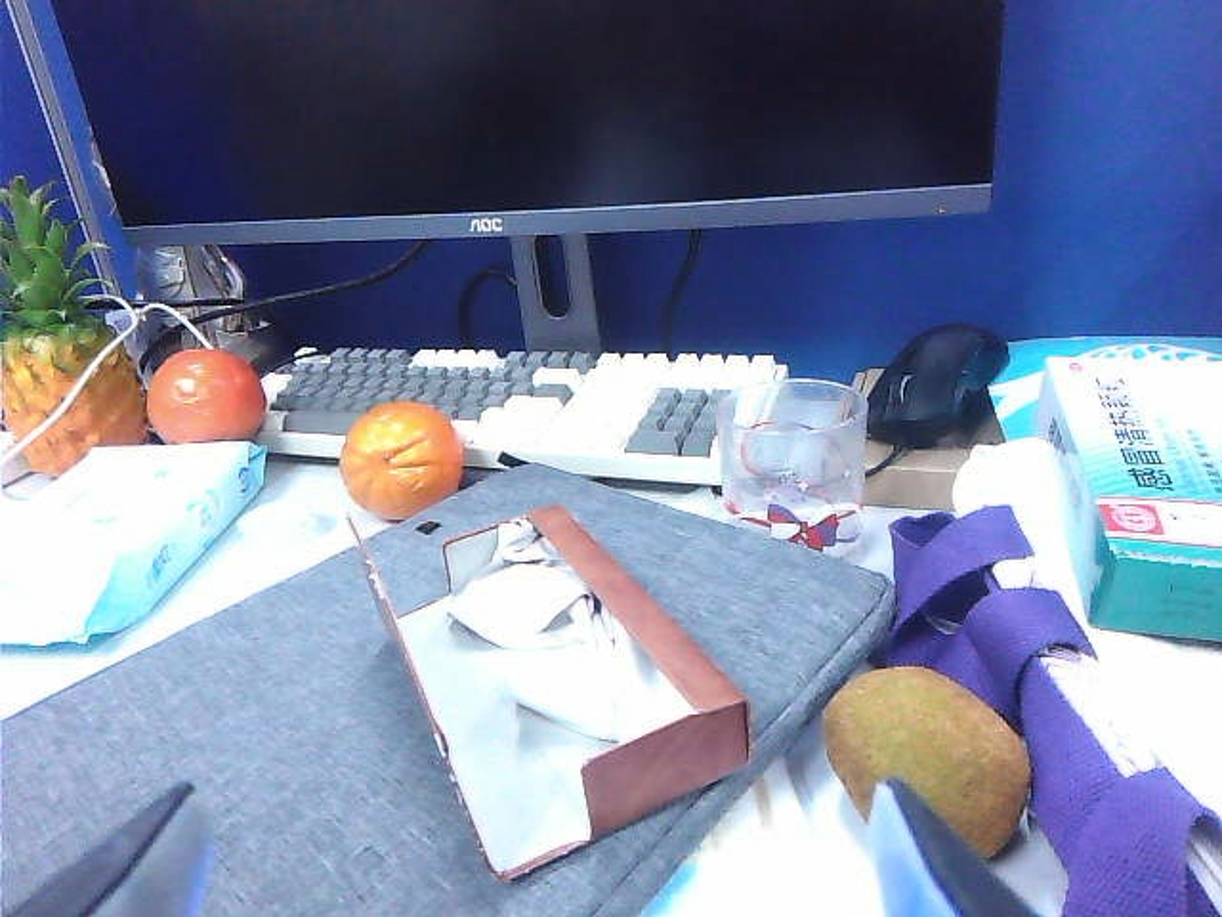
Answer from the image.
The distance from the camera to the dark AOC monitor is 529 mm.
The span of the black mouse from edge to edge is 66 mm.
Comparing the black mouse and the teal medicine box, the smaller distance from the camera belongs to the teal medicine box.
For the purple strap versus the grey-and-white keyboard, closer to the camera is the purple strap.
